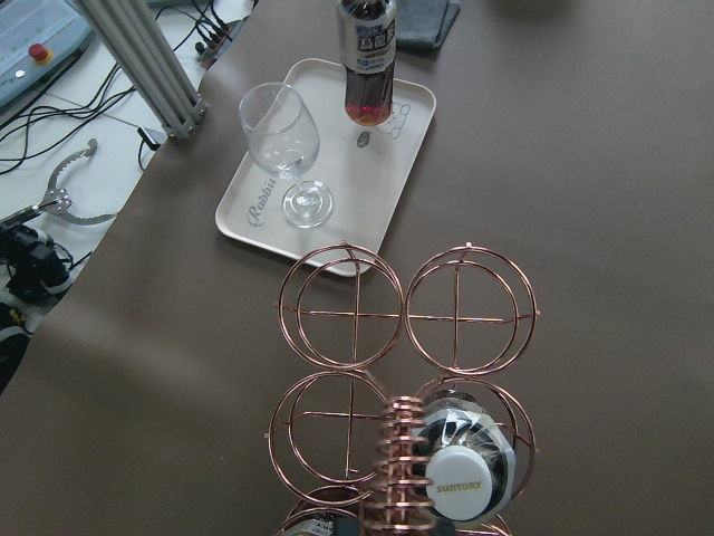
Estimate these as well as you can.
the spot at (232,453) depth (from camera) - 55.8 cm.
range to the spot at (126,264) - 65.4 cm.
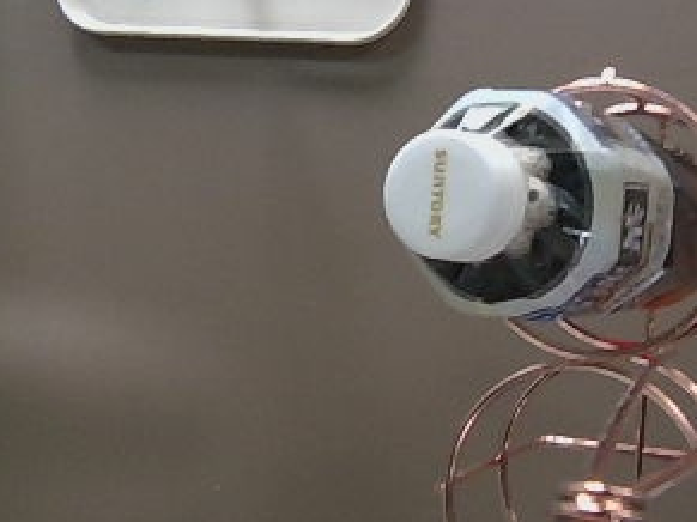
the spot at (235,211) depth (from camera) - 64.8 cm.
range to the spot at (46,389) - 66.2 cm.
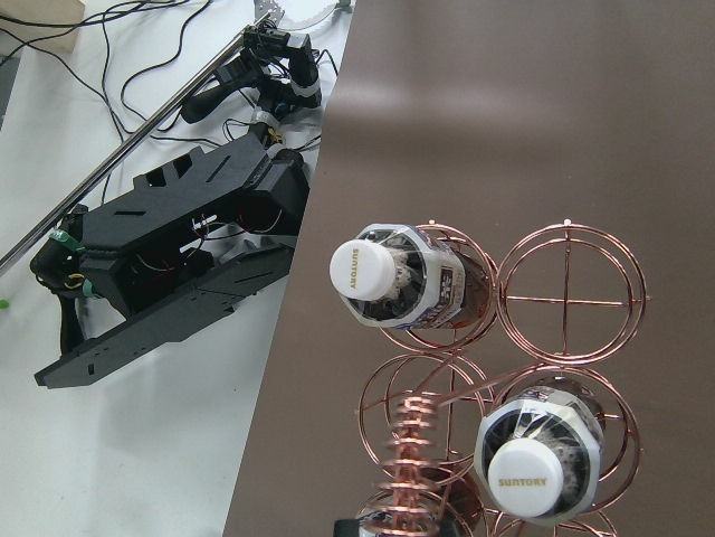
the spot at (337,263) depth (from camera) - 29.6 cm.
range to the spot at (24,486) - 81.9 cm.
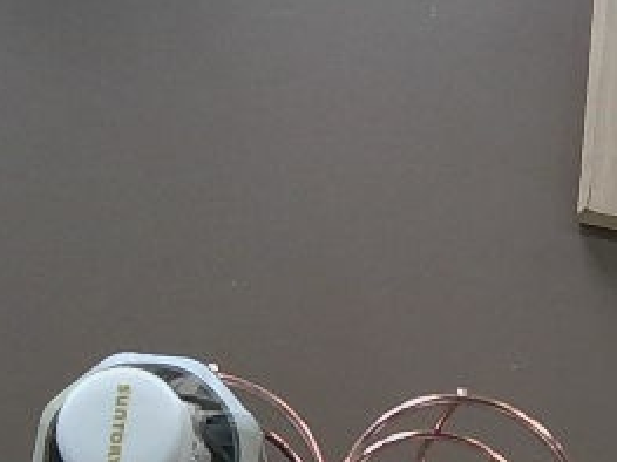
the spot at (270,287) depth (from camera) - 53.5 cm.
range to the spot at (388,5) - 60.4 cm.
